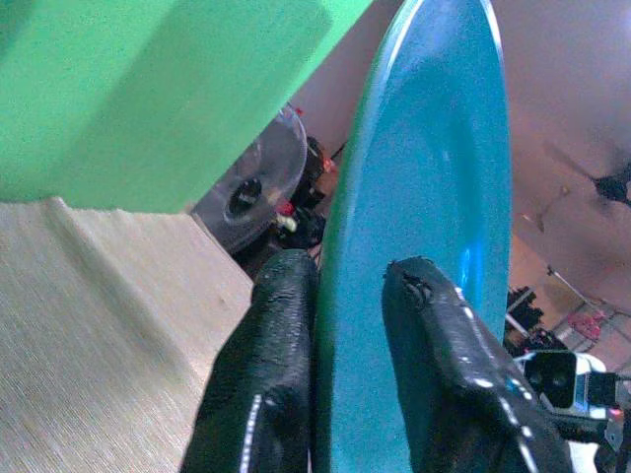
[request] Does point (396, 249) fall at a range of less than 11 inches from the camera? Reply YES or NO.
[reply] YES
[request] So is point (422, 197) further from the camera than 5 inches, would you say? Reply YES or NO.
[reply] YES
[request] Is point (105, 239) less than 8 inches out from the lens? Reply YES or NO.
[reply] NO
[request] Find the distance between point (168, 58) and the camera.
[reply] 13.9 inches
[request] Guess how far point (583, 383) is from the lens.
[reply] 10.7 inches
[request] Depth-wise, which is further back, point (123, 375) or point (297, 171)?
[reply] point (297, 171)
